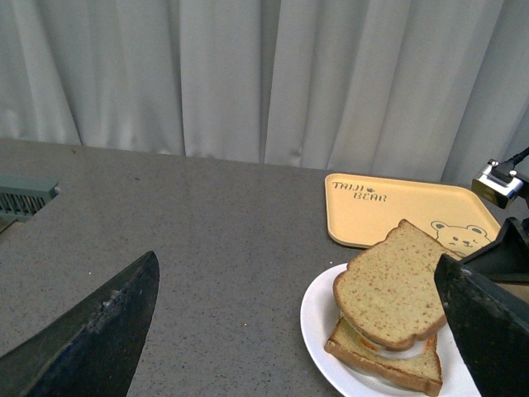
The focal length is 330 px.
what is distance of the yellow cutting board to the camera Approximately 0.618 metres.
